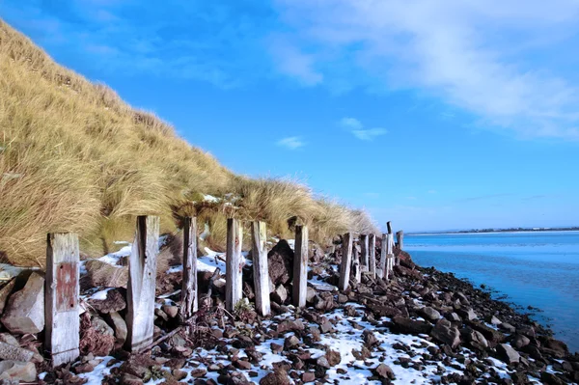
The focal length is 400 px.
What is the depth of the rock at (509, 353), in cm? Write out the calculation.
Edges: (498, 344), (518, 363)
True size ≈ 36.0 cm
Size in the image = √((518 - 498)² + (363 - 344)²) = 28 px
Depth = focal length × true size / size in the image = 400 × 36.0 / 28 = 514.3 cm
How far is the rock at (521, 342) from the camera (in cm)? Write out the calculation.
Edges: (511, 341), (530, 341)
True size ≈ 27.8 cm
Size in the image = 530 - 511 = 19 px
Depth = focal length × true size / size in the image = 400 × 27.8 / 19 = 585.3 cm
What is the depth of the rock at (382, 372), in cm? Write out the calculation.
Edges: (373, 372), (393, 372)
True size ≈ 21.7 cm
Size in the image = 393 - 373 = 20 px
Depth = focal length × true size / size in the image = 400 × 21.7 / 20 = 434.0 cm
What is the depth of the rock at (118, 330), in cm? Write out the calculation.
Edges: (112, 311), (125, 342)
True size ≈ 37.3 cm
Size in the image = √((125 - 112)² + (342 - 311)²) = 34 px
Depth = focal length × true size / size in the image = 400 × 37.3 / 34 = 438.8 cm
